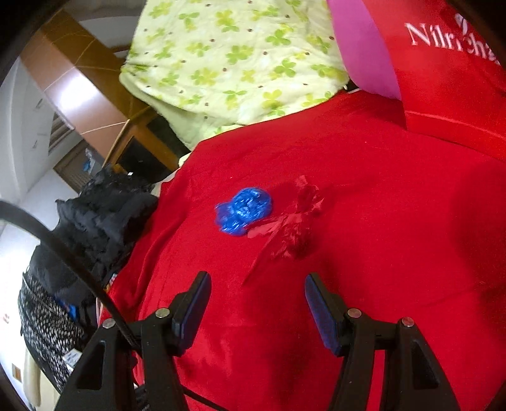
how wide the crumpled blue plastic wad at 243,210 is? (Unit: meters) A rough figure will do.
About 0.06 meters.
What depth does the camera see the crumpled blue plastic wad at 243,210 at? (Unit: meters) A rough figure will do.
Estimated at 0.32 meters.
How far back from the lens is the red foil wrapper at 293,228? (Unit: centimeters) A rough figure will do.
Somewhere near 25 centimeters.
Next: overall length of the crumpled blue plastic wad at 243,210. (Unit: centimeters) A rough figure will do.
Around 10 centimeters, longest side.
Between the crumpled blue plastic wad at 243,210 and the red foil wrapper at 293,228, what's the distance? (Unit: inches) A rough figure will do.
Roughly 4 inches.
